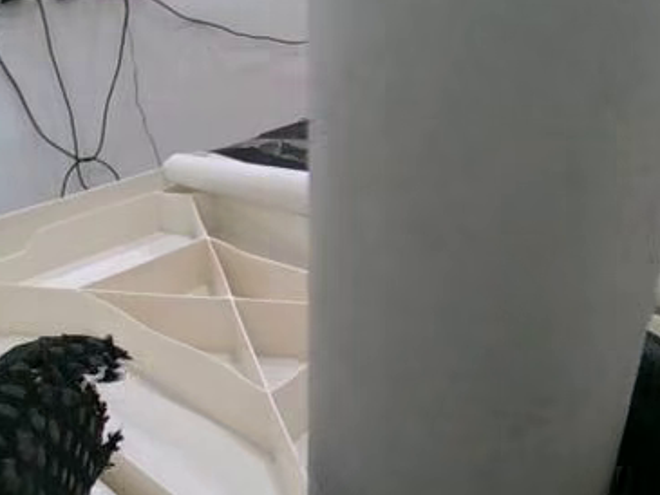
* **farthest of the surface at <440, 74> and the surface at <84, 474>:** The surface at <84, 474>
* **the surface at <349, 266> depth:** 3 inches
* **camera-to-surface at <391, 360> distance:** 3 inches
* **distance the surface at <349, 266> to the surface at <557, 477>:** 1 inch
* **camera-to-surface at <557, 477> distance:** 3 inches
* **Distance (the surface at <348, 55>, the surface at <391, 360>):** 1 inch
